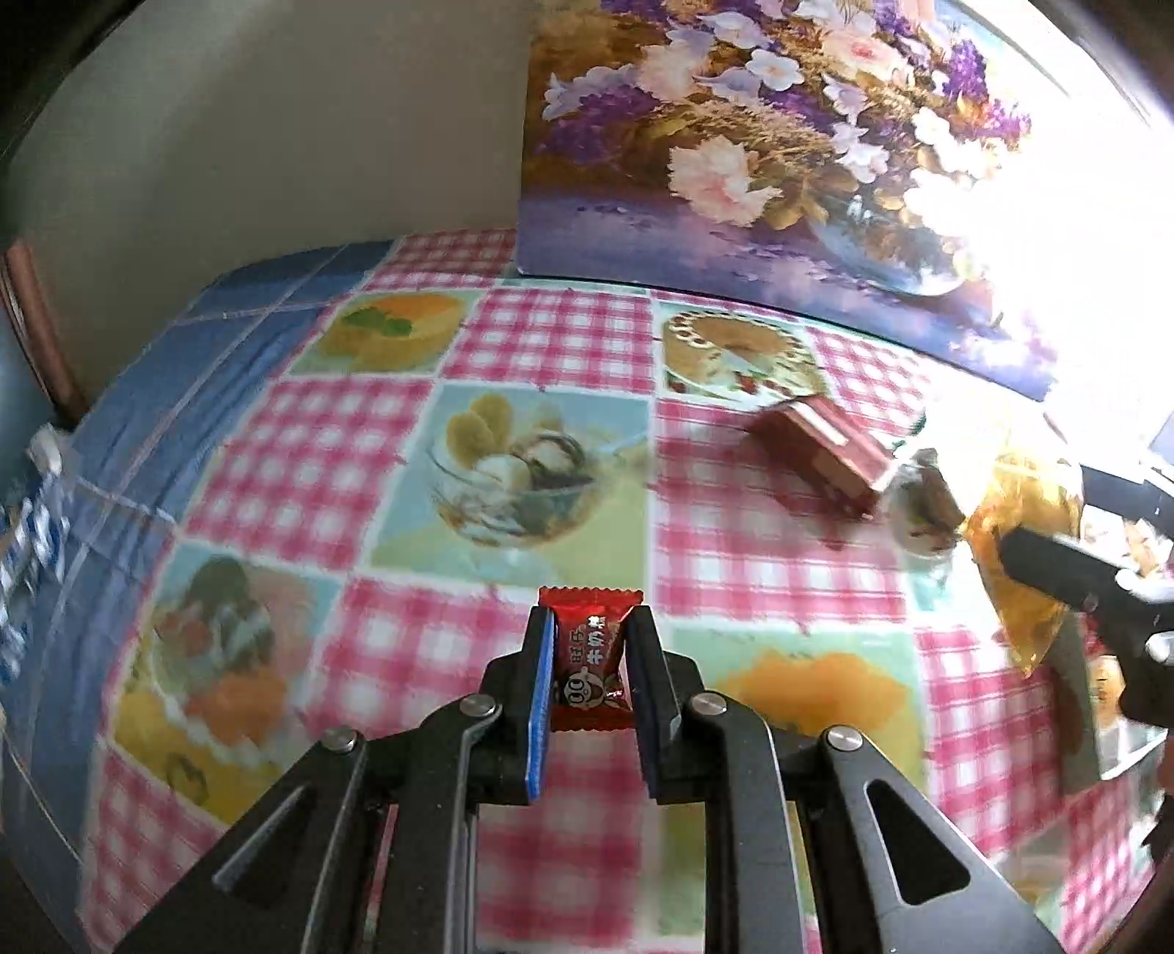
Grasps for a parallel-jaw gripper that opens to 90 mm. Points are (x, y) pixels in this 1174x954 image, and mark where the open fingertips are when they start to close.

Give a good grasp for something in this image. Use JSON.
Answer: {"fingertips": [[825, 508], [897, 483]]}

